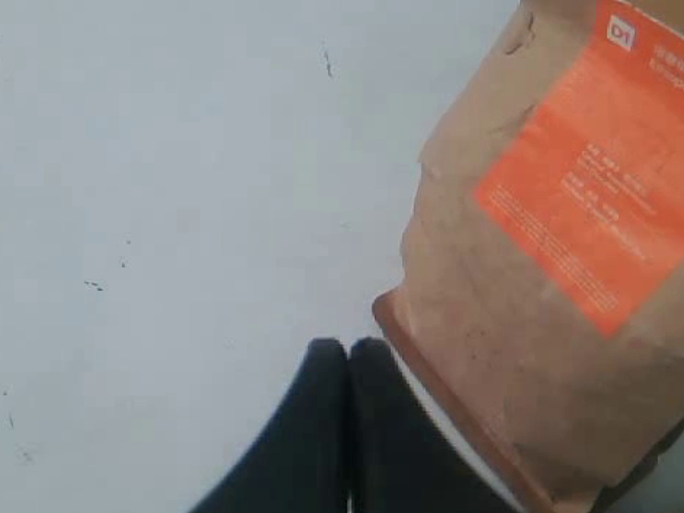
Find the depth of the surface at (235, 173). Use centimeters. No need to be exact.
Its depth is about 40 cm.
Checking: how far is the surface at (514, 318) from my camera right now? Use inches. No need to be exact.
Roughly 10 in.
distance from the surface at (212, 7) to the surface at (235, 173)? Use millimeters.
About 180 mm, straight-line.
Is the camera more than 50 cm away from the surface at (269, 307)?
No
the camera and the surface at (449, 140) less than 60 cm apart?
Yes
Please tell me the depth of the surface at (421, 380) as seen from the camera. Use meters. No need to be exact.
About 0.33 m.
